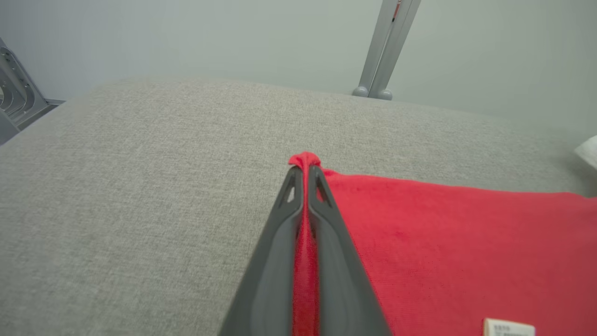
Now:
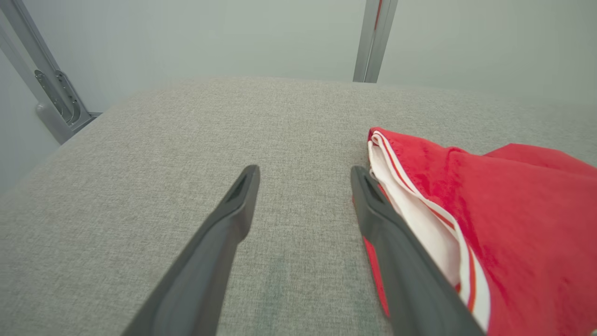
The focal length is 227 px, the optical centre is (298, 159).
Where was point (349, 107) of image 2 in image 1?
[372, 156]
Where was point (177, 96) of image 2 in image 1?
[122, 116]
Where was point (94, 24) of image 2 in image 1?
out of view
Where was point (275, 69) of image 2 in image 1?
[268, 66]
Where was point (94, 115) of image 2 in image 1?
[52, 102]
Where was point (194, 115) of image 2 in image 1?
[139, 160]
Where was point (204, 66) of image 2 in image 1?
[182, 56]
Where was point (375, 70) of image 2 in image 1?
[385, 77]
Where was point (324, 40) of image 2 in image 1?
[329, 37]
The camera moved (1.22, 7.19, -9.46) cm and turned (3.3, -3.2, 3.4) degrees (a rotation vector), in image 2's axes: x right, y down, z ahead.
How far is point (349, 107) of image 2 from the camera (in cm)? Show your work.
Same point in image 1: (372, 156)
Lens distortion: small
Without the rotation = (372, 156) rotated by (-3.3, 3.2, -3.4) degrees = (386, 164)
Shift in y = 164 - 107 = 57 px
Pixels from centre = 164 - 159 = 5 px
Depth = (focal length · move down - pixels from centre · move ahead) / shift = (227 · 7.19 - 5 · (-9.46)) / 57 = (1632.13 - (-47.3)) / 57 = 1679.43 / 57 = 29.5 cm
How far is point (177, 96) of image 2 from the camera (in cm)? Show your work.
Same point in image 1: (122, 116)
Lens distortion: small
Without the rotation = (122, 116) rotated by (-3.3, 3.2, -3.4) degrees = (141, 140)
Shift in y = 140 - 96 = 44 px
Pixels from centre = 140 - 159 = -19 px
Depth = (focal length · move down - pixels from centre · move ahead) / shift = (227 · 7.19 - (-19) · (-9.46)) / 44 = (1632.13 - 179.74) / 44 = 1452.39 / 44 = 33.0 cm
